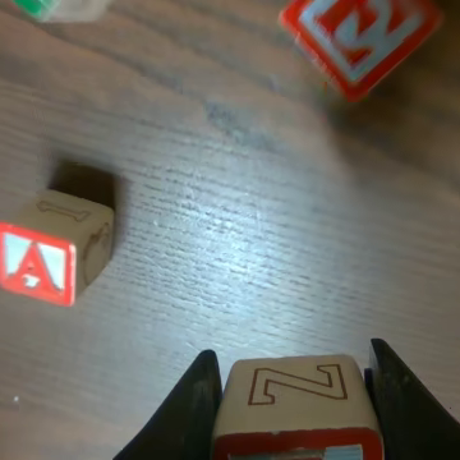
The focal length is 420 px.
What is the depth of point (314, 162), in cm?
15.1
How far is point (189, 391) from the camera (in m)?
0.074
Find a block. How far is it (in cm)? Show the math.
Pixel: (295, 413)
Endpoints: (220, 407), (371, 407)
Apparent size = 371 - 220 = 151 px
True size: about 2.7 cm
Depth = focal length * true size / apparent size = 420 * 2.7 / 151 = 7.5 cm
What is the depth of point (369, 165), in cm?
14.9
